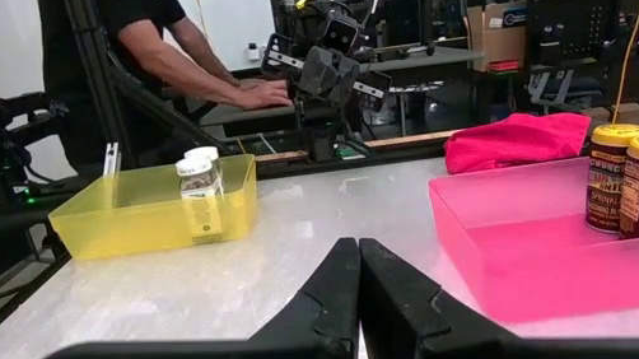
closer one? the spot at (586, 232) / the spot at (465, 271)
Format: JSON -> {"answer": "spot at (465, 271)"}
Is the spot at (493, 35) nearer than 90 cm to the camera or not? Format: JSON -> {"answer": false}
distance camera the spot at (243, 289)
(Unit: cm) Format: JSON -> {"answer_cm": 43.3}
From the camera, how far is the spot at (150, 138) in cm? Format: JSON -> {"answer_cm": 82.1}
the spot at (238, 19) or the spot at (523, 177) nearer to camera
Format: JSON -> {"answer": "spot at (523, 177)"}
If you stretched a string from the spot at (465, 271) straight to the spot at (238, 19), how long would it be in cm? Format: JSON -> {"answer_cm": 323.3}
